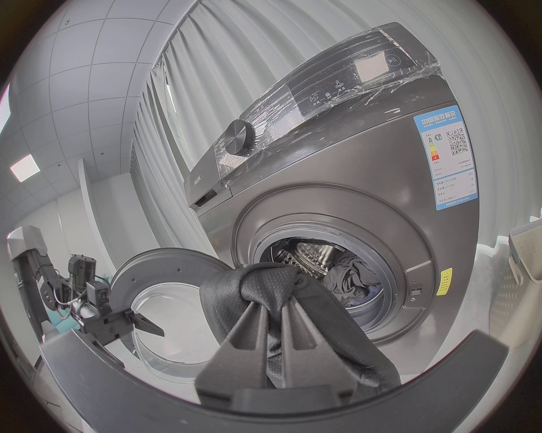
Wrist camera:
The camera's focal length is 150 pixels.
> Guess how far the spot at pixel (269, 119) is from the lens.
~0.187 m
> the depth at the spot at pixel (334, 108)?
~0.136 m
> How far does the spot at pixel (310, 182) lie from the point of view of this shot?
~0.197 m
